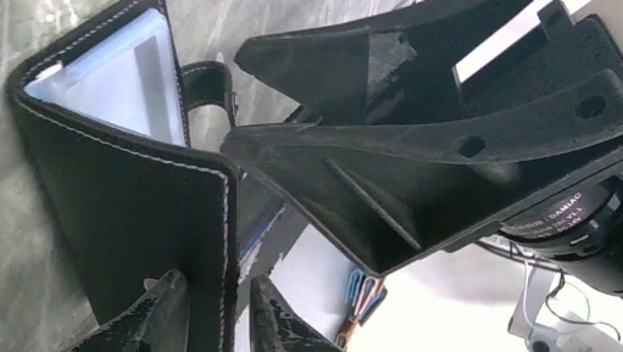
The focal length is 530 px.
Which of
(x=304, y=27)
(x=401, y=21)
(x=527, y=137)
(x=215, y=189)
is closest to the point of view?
(x=215, y=189)

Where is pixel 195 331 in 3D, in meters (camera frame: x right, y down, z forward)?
(-0.036, 0.048, 0.156)

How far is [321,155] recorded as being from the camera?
0.596 ft

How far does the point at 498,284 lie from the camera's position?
3.478ft

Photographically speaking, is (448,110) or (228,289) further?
(448,110)

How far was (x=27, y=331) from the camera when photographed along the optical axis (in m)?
0.18

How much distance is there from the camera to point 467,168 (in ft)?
0.60

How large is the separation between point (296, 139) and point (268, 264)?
0.805 feet

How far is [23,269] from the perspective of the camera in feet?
0.55

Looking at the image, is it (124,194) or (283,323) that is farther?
(124,194)

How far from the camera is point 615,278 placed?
0.24 metres

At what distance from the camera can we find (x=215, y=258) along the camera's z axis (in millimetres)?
139

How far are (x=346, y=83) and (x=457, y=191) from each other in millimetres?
71

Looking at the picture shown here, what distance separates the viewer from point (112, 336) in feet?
0.29

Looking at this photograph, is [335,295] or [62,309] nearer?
[62,309]

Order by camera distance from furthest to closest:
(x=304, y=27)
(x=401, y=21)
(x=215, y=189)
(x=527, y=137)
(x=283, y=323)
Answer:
(x=304, y=27)
(x=401, y=21)
(x=527, y=137)
(x=215, y=189)
(x=283, y=323)

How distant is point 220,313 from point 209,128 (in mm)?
142

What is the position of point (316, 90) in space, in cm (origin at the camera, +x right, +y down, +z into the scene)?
(0.1, -3.7, 23.4)

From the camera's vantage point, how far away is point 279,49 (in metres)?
0.22

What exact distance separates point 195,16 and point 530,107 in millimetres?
142

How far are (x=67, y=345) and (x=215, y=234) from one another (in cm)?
11.3

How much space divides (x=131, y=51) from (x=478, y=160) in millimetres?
122

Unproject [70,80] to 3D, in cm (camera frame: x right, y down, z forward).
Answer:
(-7.7, -3.0, 16.1)
